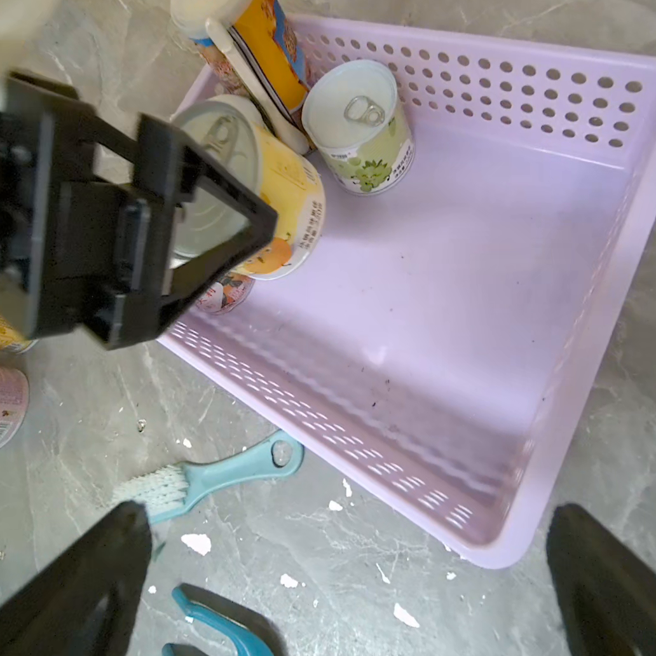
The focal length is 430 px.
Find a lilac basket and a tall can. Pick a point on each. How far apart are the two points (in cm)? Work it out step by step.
Lilac basket: at (423, 349), depth ~ 30.4 cm
Tall can: at (358, 131), depth ~ 31.1 cm
Gap across the image ~ 15.3 cm
Depth gap = 31.1 - 30.4 = 0.7 cm
Total distance = sqrt(gap across the image**2 + depth gap**2) = sqrt(15.3**2 + 0.7**2) = 15.3 cm
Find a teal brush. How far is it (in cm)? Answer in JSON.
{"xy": [181, 484], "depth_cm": 32.5}
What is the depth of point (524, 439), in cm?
26.4
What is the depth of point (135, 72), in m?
0.543
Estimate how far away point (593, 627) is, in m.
0.080
